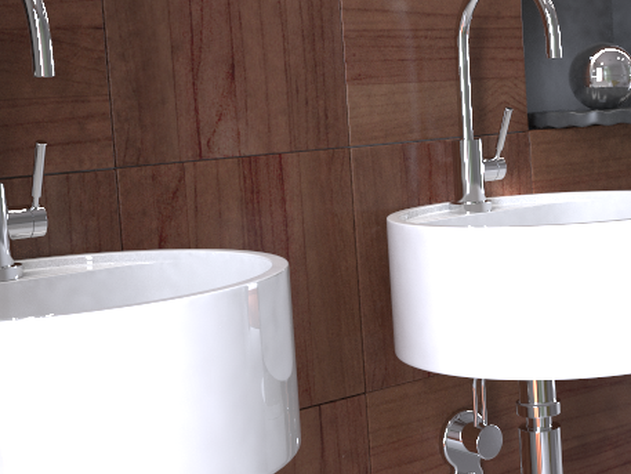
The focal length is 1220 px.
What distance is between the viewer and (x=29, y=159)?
52.5 inches

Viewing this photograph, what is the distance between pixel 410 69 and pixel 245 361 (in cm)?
69

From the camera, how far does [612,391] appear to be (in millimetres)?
1858

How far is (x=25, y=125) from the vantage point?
1.33 metres

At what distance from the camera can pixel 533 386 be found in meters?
1.53

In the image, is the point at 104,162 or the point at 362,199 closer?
the point at 104,162

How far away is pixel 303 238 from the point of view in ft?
5.01

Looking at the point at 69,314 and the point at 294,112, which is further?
the point at 294,112

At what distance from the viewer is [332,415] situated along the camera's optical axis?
5.14ft

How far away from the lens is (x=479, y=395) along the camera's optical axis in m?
1.70

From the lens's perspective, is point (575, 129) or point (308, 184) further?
point (575, 129)

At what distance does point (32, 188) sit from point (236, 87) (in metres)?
0.30

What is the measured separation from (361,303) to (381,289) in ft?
0.12

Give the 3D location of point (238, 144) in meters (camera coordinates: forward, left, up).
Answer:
(1.47, 0.09, 0.11)

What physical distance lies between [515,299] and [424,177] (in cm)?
36

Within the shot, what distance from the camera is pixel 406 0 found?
160 cm

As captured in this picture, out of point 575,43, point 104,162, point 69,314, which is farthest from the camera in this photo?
point 575,43

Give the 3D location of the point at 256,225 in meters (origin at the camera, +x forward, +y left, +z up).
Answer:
(1.49, 0.07, 0.01)

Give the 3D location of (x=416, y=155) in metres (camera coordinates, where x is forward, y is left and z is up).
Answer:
(1.62, -0.13, 0.11)

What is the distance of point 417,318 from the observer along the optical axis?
1.40 m

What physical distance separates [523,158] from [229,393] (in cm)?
84

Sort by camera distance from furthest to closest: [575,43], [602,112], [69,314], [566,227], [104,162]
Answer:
[575,43] > [602,112] > [104,162] > [566,227] > [69,314]

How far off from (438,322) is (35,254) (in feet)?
1.44
